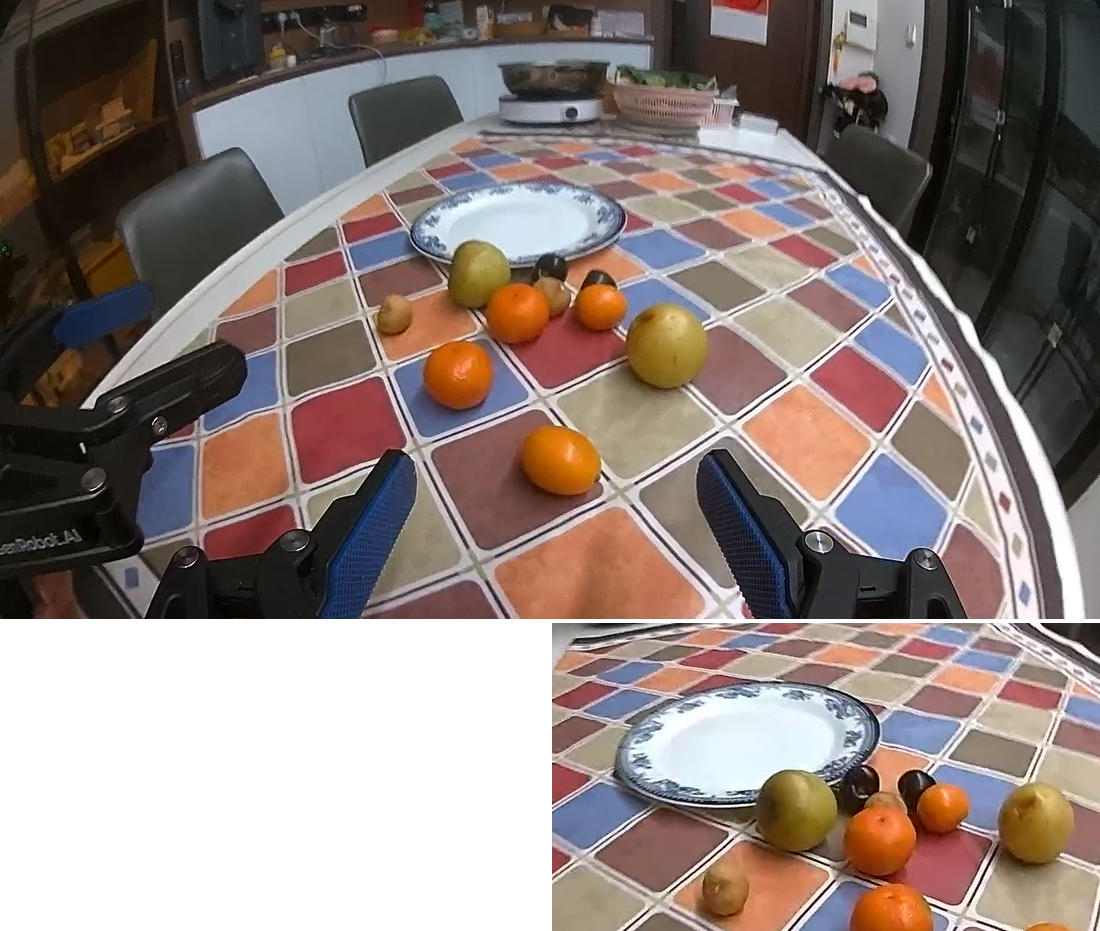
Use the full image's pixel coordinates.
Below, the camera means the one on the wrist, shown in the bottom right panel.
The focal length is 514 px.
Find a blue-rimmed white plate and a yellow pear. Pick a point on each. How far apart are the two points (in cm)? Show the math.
Blue-rimmed white plate: at (638, 753), depth ≈ 41.6 cm
Yellow pear: at (1037, 822), depth ≈ 26.3 cm
Gap in the image plane ≈ 26.4 cm
Depth gap = 41.6 − 26.3 = 15.3 cm
Straight-line distance = √(gap in the image plane² + depth gap²) = √(26.4² + 15.3²) = 30.5 cm
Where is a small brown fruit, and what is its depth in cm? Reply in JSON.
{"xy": [727, 889], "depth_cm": 26.7}
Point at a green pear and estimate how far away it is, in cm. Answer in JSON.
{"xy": [797, 809], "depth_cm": 29.2}
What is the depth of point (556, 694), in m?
0.594
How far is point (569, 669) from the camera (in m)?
0.679
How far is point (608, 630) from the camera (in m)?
0.841
